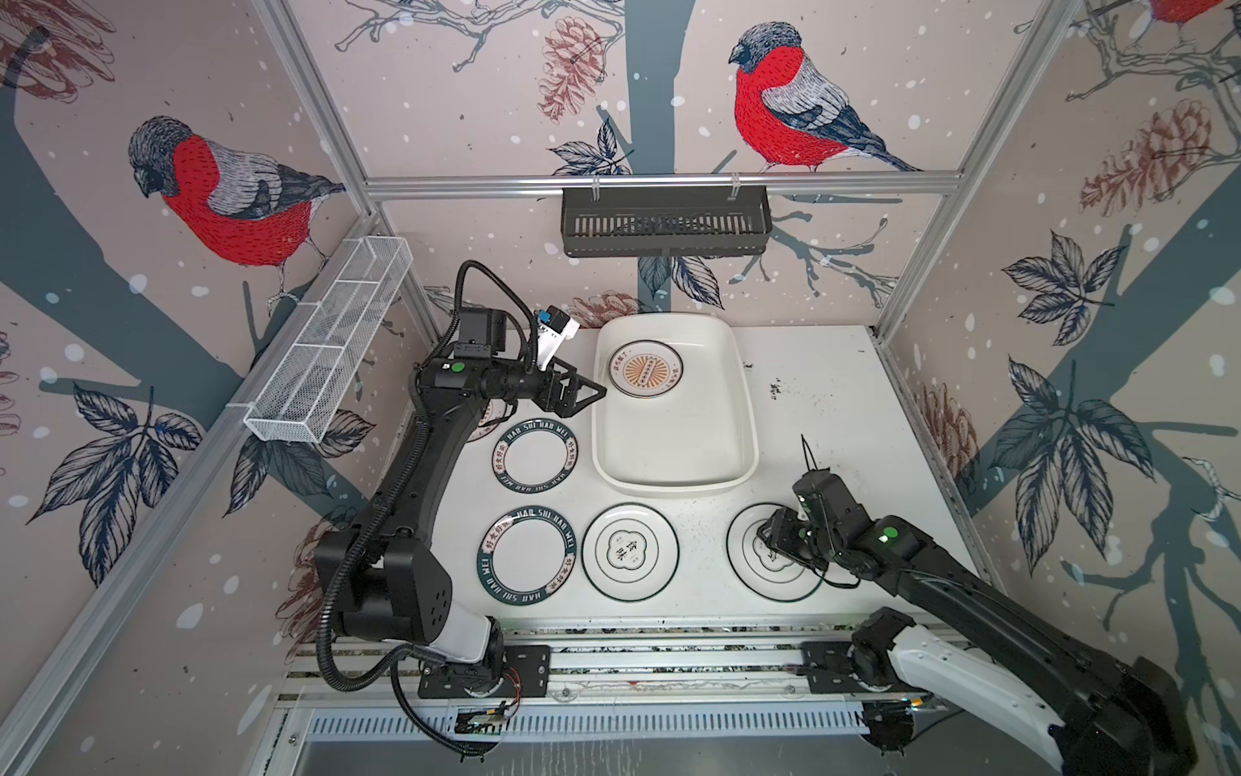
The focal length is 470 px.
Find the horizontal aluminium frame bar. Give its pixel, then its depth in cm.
(381, 187), 93.5 cm
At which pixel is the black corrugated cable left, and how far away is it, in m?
(403, 467), 0.476 m
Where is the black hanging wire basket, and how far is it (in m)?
(598, 222), 0.956 m
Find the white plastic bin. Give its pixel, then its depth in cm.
(672, 400), 108.7 cm
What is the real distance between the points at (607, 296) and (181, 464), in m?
0.85
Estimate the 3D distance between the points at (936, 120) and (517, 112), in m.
0.78
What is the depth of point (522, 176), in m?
0.96
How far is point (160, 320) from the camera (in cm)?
57.6
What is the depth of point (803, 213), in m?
1.03
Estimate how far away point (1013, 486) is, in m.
0.83
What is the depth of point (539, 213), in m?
1.02
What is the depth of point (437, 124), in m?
0.90
